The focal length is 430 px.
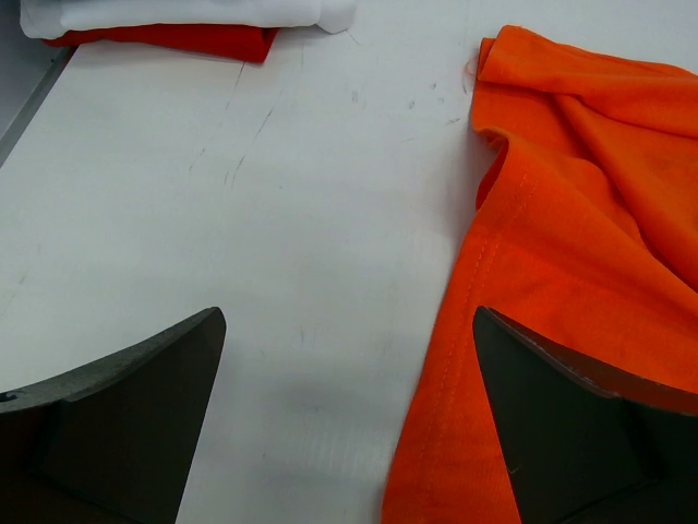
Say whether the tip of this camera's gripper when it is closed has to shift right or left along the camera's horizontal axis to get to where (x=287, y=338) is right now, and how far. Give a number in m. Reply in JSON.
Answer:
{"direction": "left", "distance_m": 0.029}

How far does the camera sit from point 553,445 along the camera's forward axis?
0.301 feet

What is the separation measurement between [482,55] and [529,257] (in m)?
0.147

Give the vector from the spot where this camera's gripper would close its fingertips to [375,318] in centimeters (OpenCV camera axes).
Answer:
(1.3, 0.7, 5.9)

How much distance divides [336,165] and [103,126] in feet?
0.485

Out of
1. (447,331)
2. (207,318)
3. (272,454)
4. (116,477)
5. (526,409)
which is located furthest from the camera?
(447,331)

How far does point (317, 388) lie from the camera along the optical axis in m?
0.195

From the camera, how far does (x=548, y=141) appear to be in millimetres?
250

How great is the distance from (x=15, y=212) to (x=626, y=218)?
0.331 m

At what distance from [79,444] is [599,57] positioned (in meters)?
0.335

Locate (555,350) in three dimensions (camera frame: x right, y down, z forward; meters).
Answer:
(0.049, 0.020, 0.102)

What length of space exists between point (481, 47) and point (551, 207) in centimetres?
14.4

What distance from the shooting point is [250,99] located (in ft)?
0.882

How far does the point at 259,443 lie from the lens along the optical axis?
0.606ft

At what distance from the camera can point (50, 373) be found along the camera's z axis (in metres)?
0.198

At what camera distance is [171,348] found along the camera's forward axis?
0.355ft

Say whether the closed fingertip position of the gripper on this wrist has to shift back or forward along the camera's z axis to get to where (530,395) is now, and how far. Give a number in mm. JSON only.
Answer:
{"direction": "back", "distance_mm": 46}

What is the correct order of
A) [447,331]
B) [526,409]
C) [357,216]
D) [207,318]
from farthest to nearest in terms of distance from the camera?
[357,216]
[447,331]
[207,318]
[526,409]

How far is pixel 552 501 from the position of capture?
93mm

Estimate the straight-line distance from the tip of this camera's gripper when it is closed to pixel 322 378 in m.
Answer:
0.059

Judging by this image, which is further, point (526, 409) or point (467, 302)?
point (467, 302)

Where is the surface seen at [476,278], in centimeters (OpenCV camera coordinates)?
(6.2, 0.5, 21.4)

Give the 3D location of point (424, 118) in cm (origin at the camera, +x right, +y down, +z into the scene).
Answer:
(4.5, -9.2, 26.2)

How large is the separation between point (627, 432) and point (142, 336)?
0.200 meters

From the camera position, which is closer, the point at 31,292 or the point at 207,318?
the point at 207,318

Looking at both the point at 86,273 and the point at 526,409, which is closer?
the point at 526,409

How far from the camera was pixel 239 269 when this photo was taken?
0.721ft
